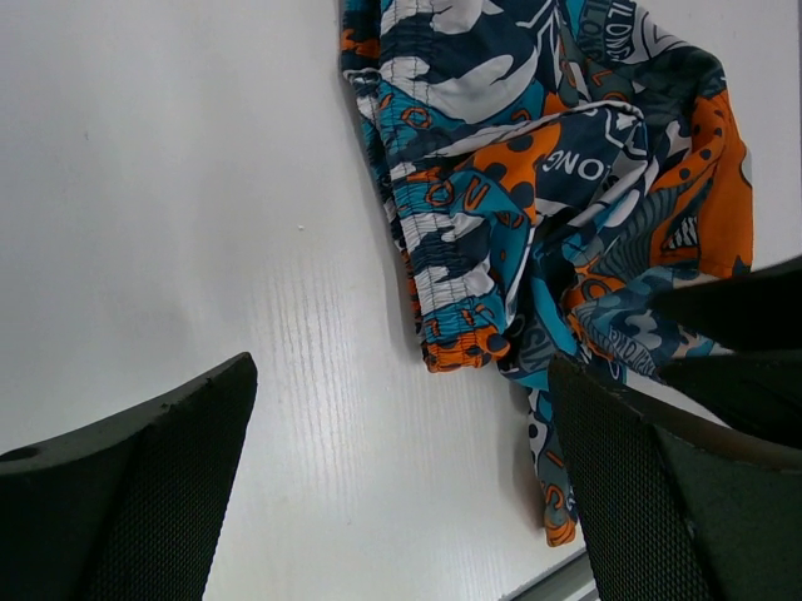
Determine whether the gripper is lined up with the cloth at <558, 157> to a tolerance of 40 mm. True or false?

false

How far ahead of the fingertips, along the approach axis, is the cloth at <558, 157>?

approx. 13.9 cm

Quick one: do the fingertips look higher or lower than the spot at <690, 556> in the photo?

higher

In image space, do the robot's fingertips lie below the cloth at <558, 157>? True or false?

true

